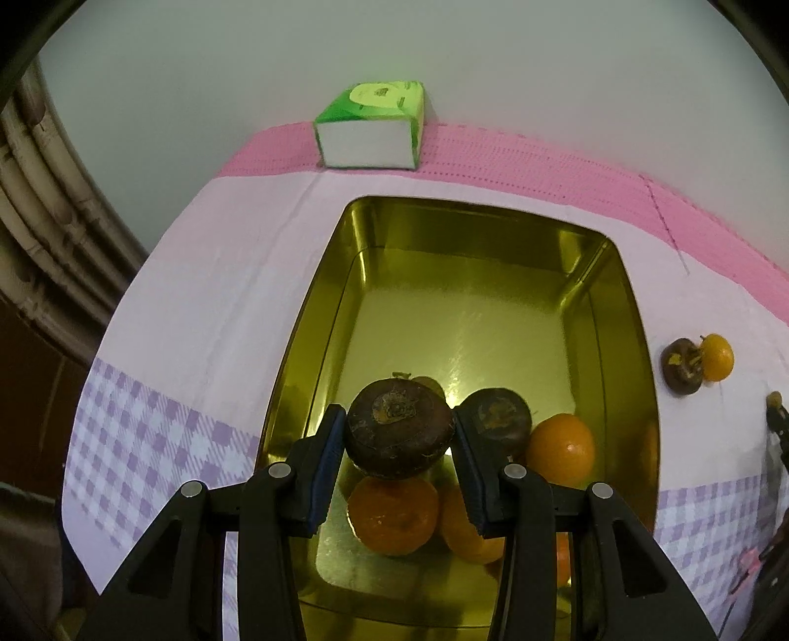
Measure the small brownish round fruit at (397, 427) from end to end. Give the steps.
Real size ≈ 3.8 cm
Edges: (365, 473), (426, 387)
Size in pixels = √((426 − 365)² + (473 − 387)²) = 105 px
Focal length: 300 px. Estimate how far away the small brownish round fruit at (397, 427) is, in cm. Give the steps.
Depth = focal length × real size / size in pixels = 300 × 3.8 / 105 = 10.9 cm
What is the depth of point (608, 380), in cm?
15.2
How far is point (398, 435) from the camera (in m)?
0.097
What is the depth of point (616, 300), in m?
0.149
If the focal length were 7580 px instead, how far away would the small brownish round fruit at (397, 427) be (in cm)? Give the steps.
Depth = focal length × real size / size in pixels = 7580 × 3.8 / 105 = 274.3 cm
